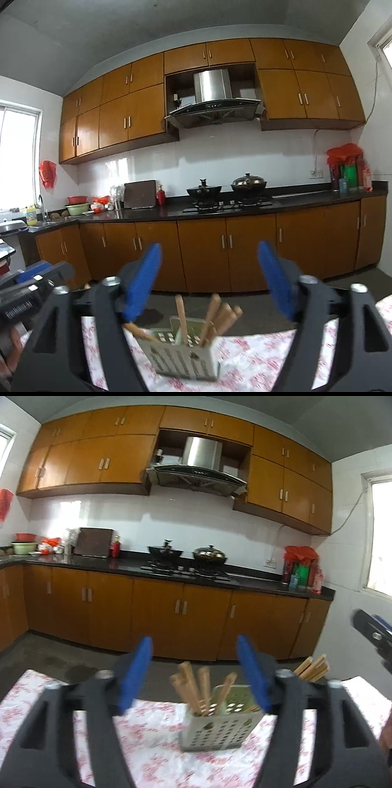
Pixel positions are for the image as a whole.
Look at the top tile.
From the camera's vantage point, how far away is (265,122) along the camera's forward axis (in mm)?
1540

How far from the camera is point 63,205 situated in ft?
6.612

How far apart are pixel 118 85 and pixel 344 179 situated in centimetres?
255.0

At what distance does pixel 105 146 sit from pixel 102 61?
4.026ft

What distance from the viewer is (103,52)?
1.535 metres

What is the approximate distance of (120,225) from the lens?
154.3 cm

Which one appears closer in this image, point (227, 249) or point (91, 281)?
point (227, 249)

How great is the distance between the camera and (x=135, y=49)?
162.6cm

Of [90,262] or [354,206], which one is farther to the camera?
[90,262]

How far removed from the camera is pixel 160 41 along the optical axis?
155.8 cm

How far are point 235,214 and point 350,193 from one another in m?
1.109

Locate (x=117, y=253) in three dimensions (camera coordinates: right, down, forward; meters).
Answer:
(-0.744, 0.539, 1.581)

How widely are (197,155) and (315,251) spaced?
1461mm

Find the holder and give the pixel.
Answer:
[185,356]

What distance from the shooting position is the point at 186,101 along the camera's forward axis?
6.200ft

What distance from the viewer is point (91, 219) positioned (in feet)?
5.370

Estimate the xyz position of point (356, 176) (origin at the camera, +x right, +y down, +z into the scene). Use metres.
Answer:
(1.604, -0.201, 1.338)

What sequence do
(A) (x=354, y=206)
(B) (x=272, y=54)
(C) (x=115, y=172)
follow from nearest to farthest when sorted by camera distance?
(A) (x=354, y=206) → (B) (x=272, y=54) → (C) (x=115, y=172)
